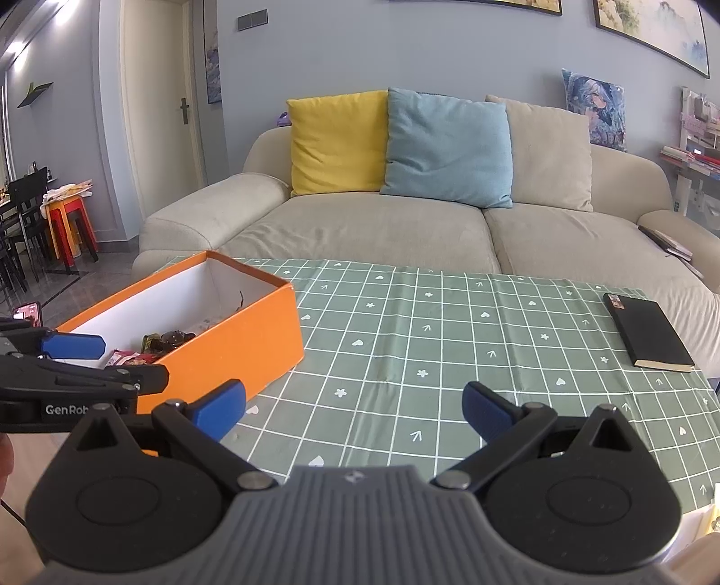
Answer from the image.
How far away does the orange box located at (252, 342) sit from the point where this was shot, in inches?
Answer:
I'd estimate 14.3 inches.
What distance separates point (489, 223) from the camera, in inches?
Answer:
Looks like 35.5 inches.
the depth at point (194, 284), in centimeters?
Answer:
It's about 49.5 centimeters away.
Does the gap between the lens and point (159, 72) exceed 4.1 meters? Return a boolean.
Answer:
false
